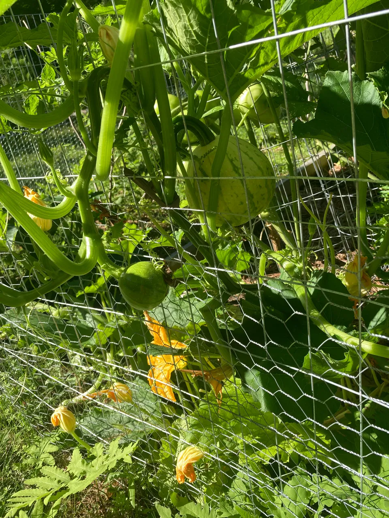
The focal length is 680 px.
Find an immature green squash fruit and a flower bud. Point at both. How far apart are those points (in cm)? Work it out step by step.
Immature green squash fruit: at (234, 181), depth ≈ 121.7 cm
Flower bud: at (354, 277), depth ≈ 124.7 cm
Offset in the image plane ≈ 28.1 cm
Depth offset = 124.7 - 121.7 = 3.0 cm
Distance = √(offset in the image plane² + depth offset²) = √(28.1² + 3.0²) = 28.3 cm
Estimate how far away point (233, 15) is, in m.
1.018
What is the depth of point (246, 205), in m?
1.248
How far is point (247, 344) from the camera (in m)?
1.337
